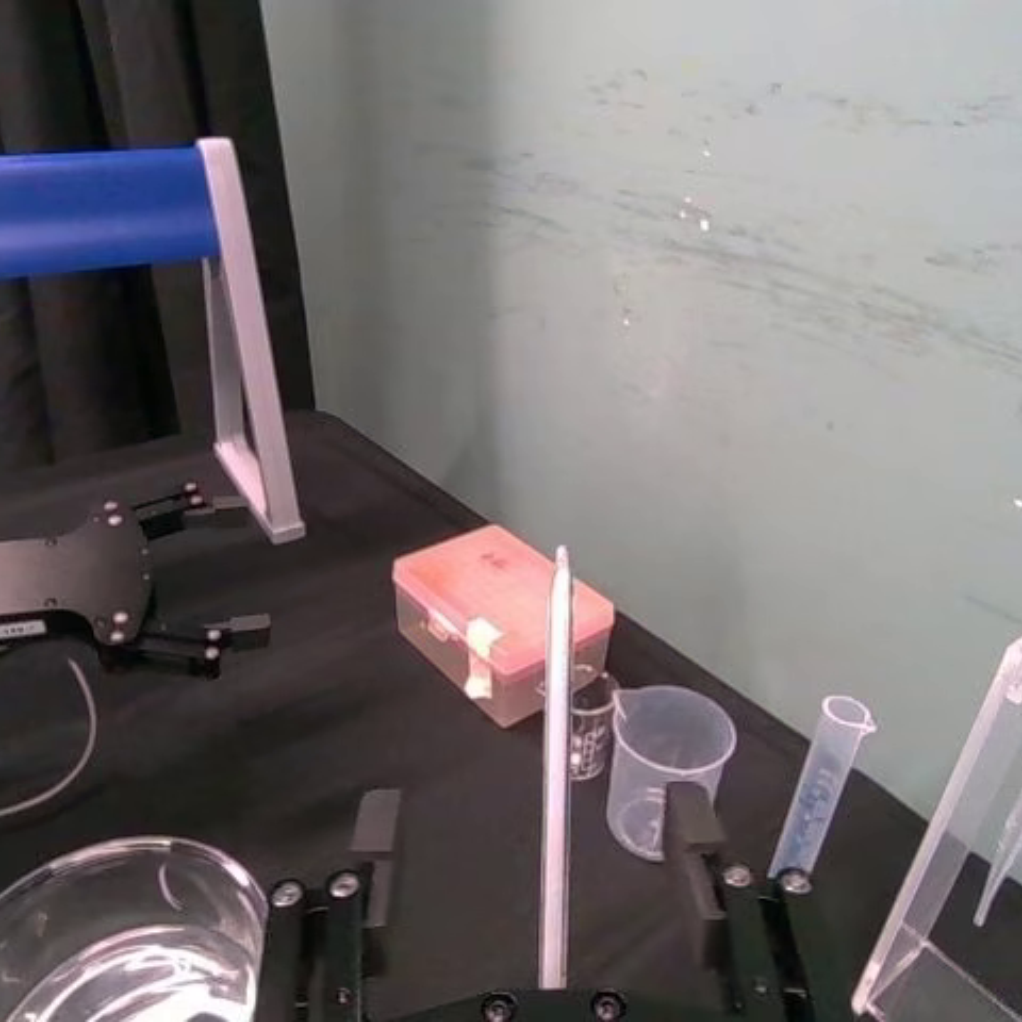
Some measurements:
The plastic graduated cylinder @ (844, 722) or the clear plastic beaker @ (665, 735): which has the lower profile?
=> The clear plastic beaker.
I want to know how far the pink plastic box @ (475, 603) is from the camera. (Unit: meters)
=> 0.492 m.
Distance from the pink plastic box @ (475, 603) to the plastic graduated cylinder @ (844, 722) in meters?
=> 0.234 m.
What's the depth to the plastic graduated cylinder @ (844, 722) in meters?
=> 0.303 m.
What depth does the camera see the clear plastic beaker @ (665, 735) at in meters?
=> 0.418 m.
